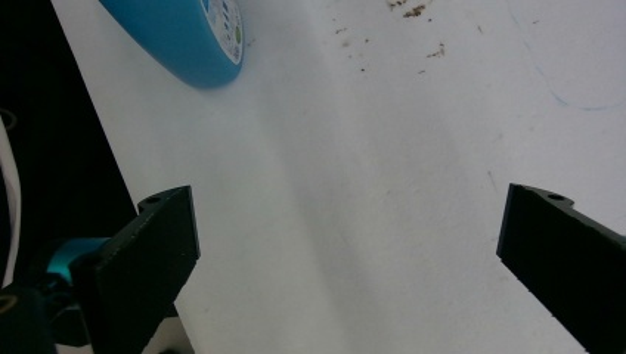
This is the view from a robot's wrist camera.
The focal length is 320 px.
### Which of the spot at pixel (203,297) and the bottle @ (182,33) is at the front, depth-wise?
the bottle @ (182,33)

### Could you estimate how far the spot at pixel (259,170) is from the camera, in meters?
0.225 meters

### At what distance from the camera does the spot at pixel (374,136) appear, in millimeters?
224 millimeters

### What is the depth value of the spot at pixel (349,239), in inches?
8.7 inches

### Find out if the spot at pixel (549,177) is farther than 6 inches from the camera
yep

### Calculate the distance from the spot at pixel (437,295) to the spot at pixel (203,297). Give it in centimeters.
16.1 centimeters

